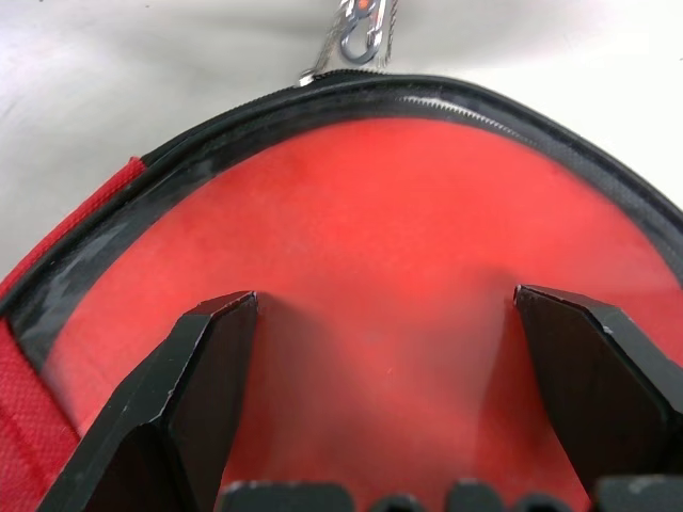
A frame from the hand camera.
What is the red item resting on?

A whitish-grey surface

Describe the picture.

A close-up shows two dark gripper fingers over a rounded red item with a black zippered edge, lying on a pale surface.

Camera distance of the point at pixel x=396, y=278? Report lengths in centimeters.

About 10.7 centimeters

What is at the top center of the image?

A metal zipper pull

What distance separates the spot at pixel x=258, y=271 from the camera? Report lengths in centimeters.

About 10.5 centimeters

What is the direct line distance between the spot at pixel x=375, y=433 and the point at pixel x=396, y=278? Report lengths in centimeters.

About 3.7 centimeters

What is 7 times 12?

Seven times twelve is 84.

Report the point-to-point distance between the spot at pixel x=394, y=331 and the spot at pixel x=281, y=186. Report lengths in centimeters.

About 4.8 centimeters

